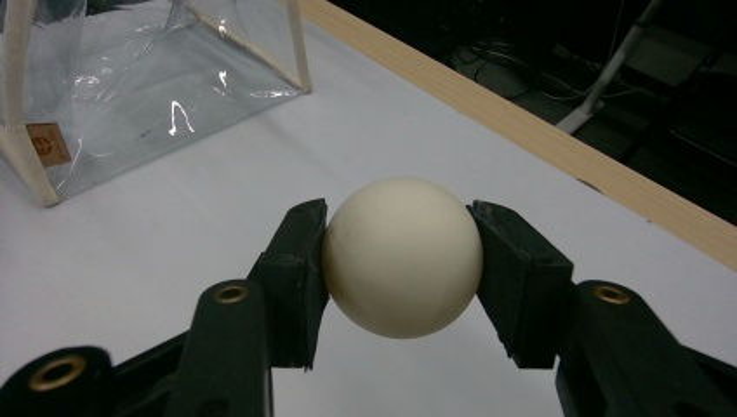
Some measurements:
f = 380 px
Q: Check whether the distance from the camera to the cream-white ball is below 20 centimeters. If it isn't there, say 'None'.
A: yes
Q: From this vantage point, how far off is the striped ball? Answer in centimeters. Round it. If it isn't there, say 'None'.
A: None
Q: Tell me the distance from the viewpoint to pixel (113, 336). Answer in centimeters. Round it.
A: 22
